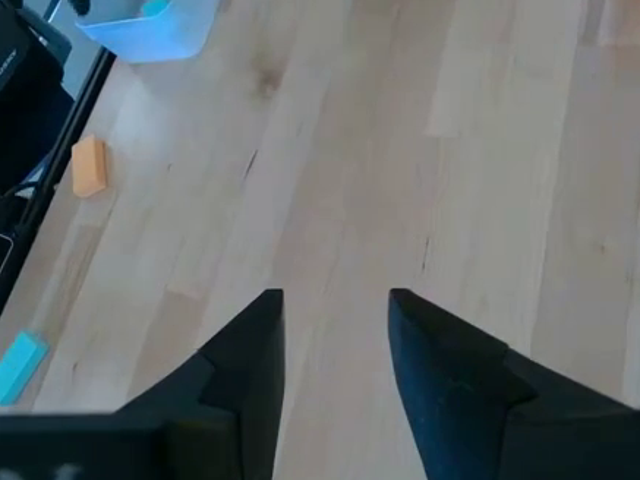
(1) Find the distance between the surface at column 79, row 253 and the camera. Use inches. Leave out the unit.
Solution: 17.6
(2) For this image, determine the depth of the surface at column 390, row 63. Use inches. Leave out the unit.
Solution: 16.1
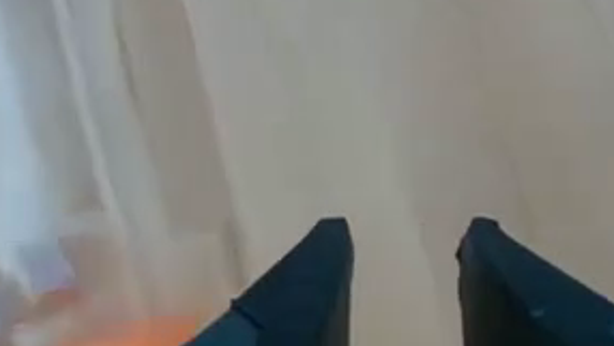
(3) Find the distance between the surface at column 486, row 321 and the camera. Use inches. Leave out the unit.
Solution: 3.5
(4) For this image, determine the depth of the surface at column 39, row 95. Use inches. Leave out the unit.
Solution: 16.6
